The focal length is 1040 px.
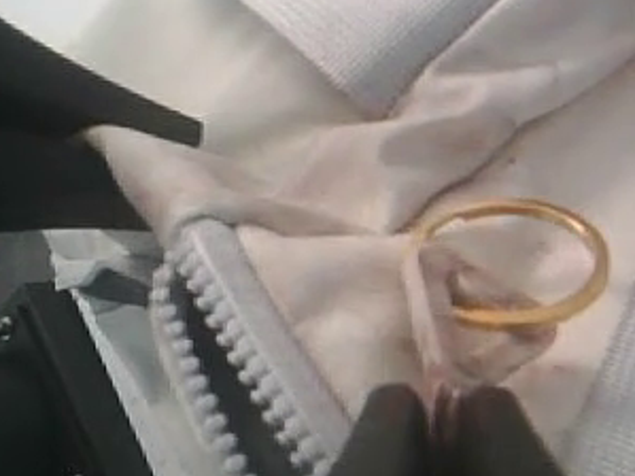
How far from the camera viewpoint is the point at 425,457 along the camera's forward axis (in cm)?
10.3

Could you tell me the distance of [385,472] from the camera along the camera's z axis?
3.81 inches

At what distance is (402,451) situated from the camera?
0.101m

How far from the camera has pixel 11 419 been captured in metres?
0.404

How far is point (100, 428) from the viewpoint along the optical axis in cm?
41.1

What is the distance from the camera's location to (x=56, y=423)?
0.416 metres

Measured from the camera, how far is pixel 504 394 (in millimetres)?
114

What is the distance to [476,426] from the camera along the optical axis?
4.13 inches

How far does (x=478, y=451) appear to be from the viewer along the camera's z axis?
0.326ft
